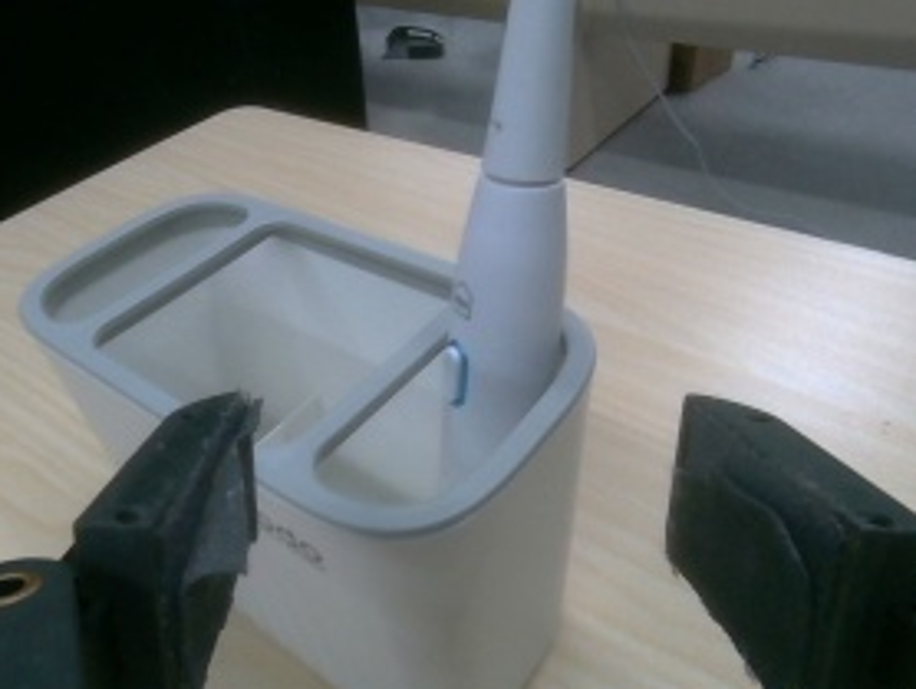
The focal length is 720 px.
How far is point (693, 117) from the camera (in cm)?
181.5
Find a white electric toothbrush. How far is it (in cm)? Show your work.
Location: (509, 281)
Endpoints: (467, 229), (566, 236)
Apparent size = √((566 − 467)² + (236 − 229)²) = 99 px
Real size ≈ 1.9 cm
Depth = focal length × real size / apparent size = 720 × 1.9 / 99 = 13.8 cm
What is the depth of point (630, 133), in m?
1.780
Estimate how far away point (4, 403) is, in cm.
33.9
